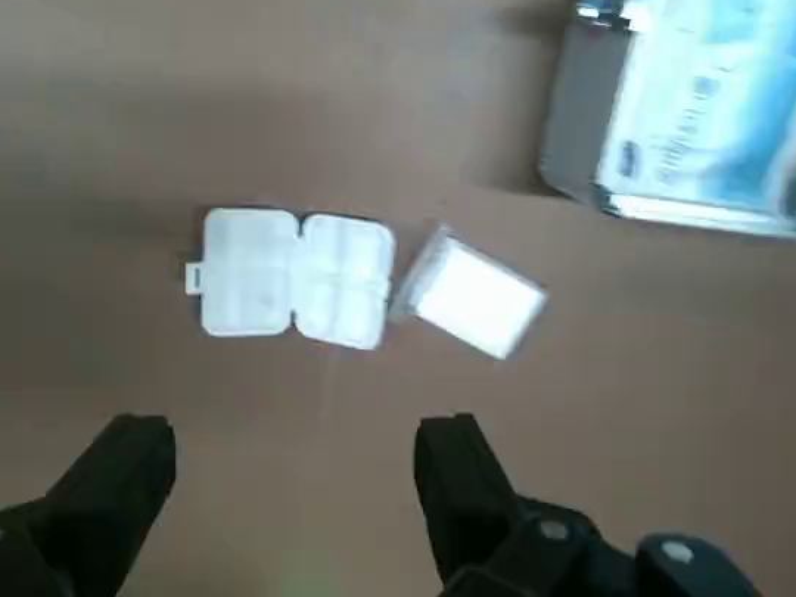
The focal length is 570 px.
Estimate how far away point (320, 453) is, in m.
0.551
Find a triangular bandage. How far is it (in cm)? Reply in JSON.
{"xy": [481, 298], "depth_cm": 49.3}
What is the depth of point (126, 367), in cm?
52.2
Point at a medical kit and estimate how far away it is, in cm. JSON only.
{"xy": [697, 81], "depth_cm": 37.0}
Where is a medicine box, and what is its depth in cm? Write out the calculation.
Location: (246, 276)
Edge pixels: (186, 267), (390, 286)
Size in pixels = sqrt((390 - 186)**2 + (286 - 267)**2) = 205 px
Physical size ~ 17.2 cm
Depth = focal length * physical size / size in pixels = 570 * 17.2 / 205 = 47.8 cm
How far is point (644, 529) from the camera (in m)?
0.580
